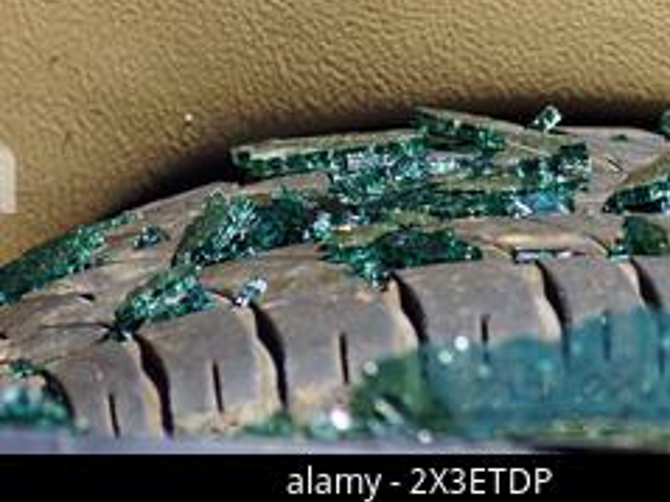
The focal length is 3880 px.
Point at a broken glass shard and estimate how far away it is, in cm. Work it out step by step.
Location: (326, 155)
Endpoints: (234, 161), (424, 144)
Apparent span = sqrt((424 - 234)^2 + (161 - 144)^2) = 191 px
Physical span: about 6.0 cm
Distance from the camera = focal length * physical span / apparent span = 3880 * 6.0 / 191 = 121.9 cm
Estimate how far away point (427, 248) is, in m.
1.10
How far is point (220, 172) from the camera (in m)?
1.27
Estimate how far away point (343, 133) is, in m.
1.26
